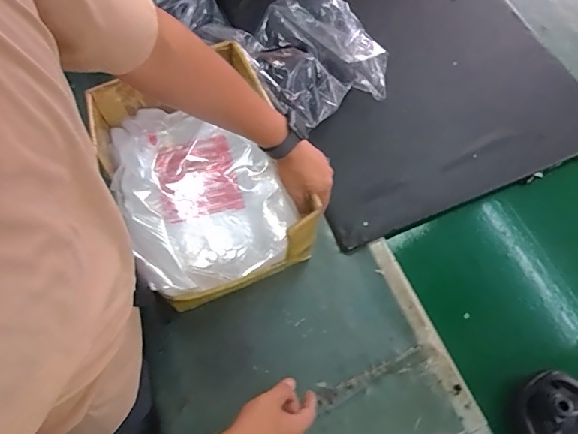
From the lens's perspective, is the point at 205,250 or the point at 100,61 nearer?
the point at 100,61

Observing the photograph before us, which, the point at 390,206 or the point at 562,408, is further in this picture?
the point at 390,206

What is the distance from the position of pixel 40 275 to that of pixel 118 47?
0.762 ft

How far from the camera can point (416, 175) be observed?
0.934 meters

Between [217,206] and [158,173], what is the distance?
0.477 ft

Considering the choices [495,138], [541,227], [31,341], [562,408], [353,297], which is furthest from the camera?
[541,227]

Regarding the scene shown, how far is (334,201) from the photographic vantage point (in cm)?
90.1

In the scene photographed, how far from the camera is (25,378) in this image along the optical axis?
0.284 m

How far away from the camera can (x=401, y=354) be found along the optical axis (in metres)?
0.805

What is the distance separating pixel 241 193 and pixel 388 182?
1.044ft

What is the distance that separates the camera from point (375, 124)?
994 millimetres

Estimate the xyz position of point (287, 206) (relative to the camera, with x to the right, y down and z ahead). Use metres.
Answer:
(-0.002, -0.020, 0.858)

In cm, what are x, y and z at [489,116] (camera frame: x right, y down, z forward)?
(46.5, -23.3, 99.2)

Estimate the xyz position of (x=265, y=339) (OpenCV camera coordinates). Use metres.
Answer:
(-0.046, 0.237, 0.823)

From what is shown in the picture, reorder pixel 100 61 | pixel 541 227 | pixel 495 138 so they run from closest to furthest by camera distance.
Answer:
pixel 100 61 < pixel 495 138 < pixel 541 227

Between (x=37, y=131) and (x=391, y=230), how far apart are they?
71.0 cm

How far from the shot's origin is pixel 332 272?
86.9cm

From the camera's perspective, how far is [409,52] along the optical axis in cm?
105.8

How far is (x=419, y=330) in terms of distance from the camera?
0.818 metres

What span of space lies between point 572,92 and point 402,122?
0.399 m

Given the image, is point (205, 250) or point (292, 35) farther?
point (292, 35)

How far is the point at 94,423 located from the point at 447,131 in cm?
88.5

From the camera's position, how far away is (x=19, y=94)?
0.896ft
